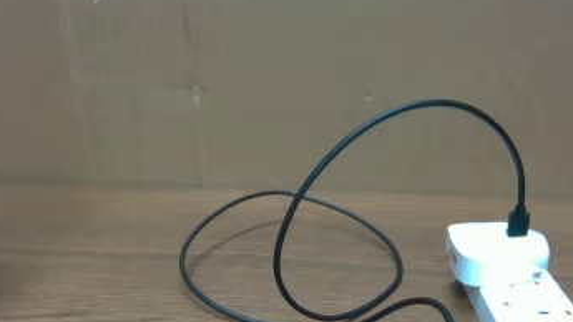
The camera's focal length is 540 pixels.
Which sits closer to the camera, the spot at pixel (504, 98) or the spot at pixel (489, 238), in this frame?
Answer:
The spot at pixel (489, 238) is in front.
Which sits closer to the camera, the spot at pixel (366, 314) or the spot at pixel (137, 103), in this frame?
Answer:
The spot at pixel (366, 314) is in front.
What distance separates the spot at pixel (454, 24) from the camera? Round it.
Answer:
It's 0.56 meters away.
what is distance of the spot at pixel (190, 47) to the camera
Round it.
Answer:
Roughly 0.60 meters.
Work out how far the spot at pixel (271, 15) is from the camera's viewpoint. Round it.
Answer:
0.57 meters, roughly.
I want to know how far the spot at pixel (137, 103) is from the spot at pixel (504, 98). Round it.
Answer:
About 0.40 meters, straight-line.
